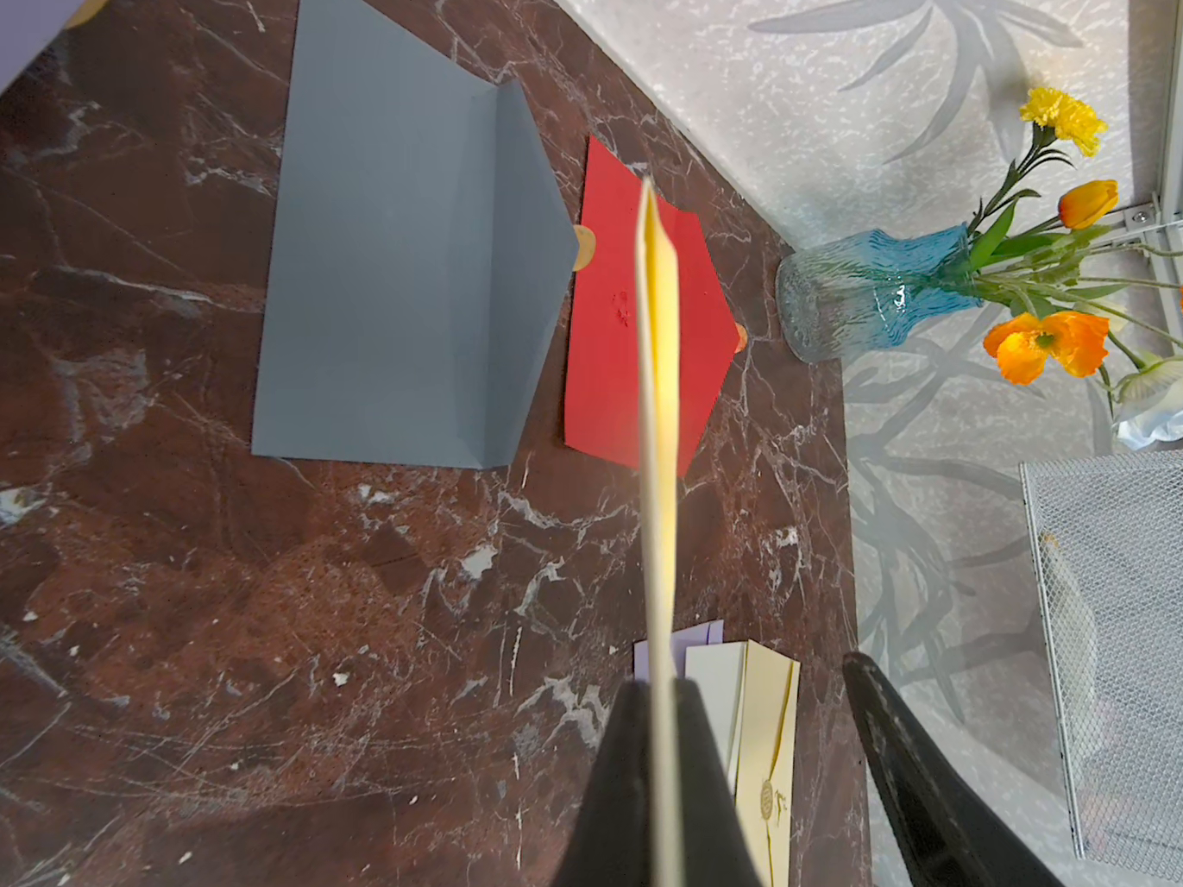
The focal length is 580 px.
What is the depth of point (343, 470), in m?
0.259
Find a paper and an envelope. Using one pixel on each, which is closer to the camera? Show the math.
Paper: at (424, 239), depth ≈ 30.9 cm
Envelope: at (745, 677), depth ≈ 49.2 cm
Comparison: 30.9 < 49.2
Closer to the camera: paper
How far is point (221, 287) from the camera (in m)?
0.231
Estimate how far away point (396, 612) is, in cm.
26.8
